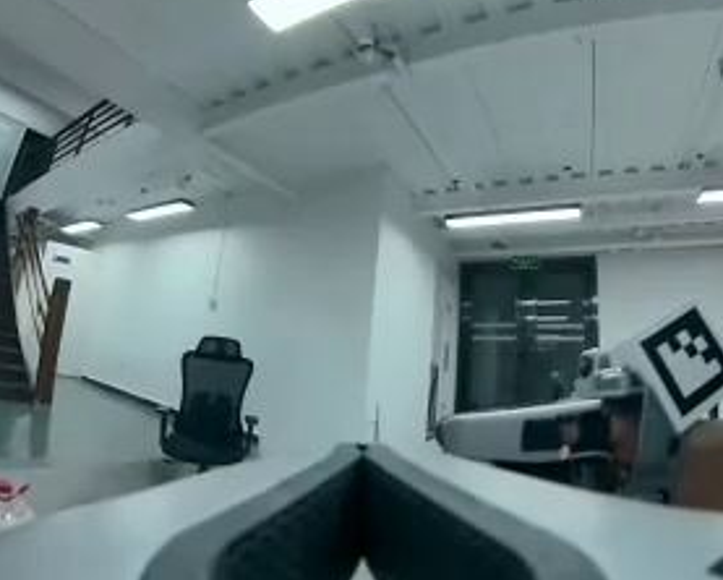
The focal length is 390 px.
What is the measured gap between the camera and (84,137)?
4474mm

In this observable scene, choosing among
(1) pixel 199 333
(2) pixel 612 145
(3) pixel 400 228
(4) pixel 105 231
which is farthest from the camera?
(4) pixel 105 231

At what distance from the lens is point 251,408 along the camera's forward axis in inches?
140.53

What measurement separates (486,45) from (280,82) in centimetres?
133.8

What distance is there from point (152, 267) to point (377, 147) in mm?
3420

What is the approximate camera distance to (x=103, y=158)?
365.7 cm

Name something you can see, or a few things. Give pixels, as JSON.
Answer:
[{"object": "jug", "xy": [9, 497]}]

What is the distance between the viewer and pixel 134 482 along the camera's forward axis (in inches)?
92.81

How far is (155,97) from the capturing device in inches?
94.52

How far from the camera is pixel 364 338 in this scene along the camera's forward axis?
10.373 ft

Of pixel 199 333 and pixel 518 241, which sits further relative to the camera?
pixel 518 241

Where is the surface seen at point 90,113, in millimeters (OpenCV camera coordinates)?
(-3776, -2376, 4531)

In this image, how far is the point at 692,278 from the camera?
406.3 cm

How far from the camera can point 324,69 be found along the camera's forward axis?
216.8 cm

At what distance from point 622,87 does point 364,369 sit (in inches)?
106.96

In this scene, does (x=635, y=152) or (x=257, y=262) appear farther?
(x=257, y=262)

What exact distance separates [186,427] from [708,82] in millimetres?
4114

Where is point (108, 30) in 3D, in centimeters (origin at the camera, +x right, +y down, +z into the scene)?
(-156.8, -156.5, 188.6)
